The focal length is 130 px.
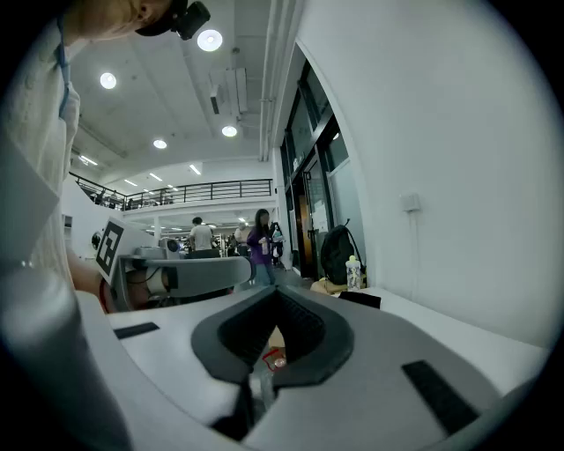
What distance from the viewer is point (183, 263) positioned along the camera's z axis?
9.4 centimetres

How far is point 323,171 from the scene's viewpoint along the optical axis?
78.13 inches

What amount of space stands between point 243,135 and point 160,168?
3609 mm

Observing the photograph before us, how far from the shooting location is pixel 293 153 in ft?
11.989

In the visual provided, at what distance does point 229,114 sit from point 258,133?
1277 millimetres

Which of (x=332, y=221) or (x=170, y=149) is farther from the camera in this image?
(x=170, y=149)

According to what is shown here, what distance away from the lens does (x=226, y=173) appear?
4763 mm

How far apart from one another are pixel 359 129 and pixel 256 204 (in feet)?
13.960

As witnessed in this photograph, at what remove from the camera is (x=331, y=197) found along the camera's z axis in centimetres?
192.3

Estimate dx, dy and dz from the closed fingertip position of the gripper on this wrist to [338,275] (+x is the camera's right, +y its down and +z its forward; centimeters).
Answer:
(40.4, 30.3, 72.3)

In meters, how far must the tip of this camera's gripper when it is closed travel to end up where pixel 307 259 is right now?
3.455

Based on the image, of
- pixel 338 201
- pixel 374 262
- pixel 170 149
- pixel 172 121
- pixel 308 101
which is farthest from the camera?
pixel 170 149

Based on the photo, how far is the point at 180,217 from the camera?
4419 mm

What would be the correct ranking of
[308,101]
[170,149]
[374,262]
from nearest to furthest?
[374,262] → [308,101] → [170,149]

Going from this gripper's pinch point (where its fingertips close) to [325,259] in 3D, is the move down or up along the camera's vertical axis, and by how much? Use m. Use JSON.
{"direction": "down", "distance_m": 0.207}

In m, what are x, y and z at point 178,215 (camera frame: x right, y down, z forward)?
(-3.835, -0.282, 4.317)

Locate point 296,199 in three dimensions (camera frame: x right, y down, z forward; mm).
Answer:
(446, -643, 3617)

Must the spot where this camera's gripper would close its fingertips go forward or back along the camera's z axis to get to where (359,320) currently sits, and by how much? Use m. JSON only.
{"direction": "back", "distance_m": 0.052}

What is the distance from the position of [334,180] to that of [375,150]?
1.165 m

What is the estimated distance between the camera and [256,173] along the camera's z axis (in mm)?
4917

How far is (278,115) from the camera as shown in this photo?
126.17 inches

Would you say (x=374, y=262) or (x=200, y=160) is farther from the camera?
(x=200, y=160)

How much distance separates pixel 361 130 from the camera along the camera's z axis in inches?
30.45

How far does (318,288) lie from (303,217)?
101.95 inches

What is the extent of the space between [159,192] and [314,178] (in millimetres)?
5796

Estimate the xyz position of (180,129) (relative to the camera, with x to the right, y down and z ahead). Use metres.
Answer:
(-3.459, -3.250, 3.392)

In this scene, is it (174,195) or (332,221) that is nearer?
(332,221)
